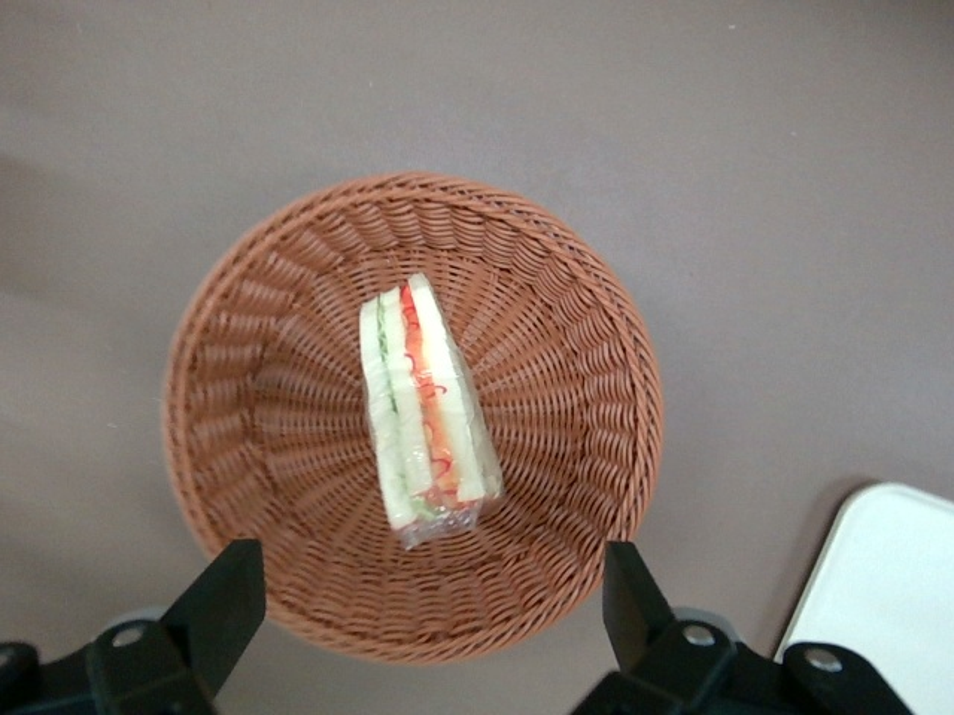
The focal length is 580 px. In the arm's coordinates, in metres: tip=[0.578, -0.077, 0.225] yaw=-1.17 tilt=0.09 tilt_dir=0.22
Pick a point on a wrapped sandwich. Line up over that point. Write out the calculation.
Wrapped sandwich: at (422, 413)
Spot straight below the gripper: (450, 455)
Gap right in the picture: about -0.014 m
Gap up in the picture: about 0.019 m
Picture right, in the arm's axes = (cos(yaw), sin(yaw)) = (cos(-1.17), sin(-1.17)) = (0.390, -0.921)
Picture up, in the arm's axes = (-sin(yaw), cos(yaw)) = (0.921, 0.390)
Move = gap right * picture right + gap up * picture up = -0.014 * (0.390, -0.921) + 0.019 * (0.921, 0.390) = (0.012, 0.020) m
Target = tip + move = (0.578, -0.077) + (0.012, 0.020) = (0.590, -0.057) m
Distance to move = sqrt(0.012^2 + 0.020^2) = 0.023 m
Lined up already (within 0.02 m)? 0.023 >= 0.02, so no
